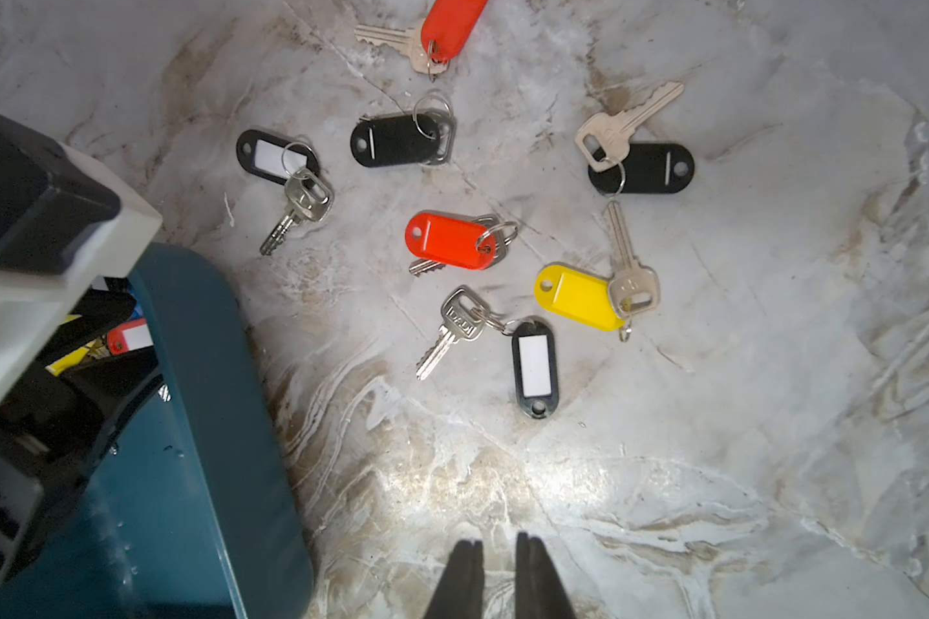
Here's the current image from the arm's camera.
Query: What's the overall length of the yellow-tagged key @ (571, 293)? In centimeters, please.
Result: About 4.0 centimetres
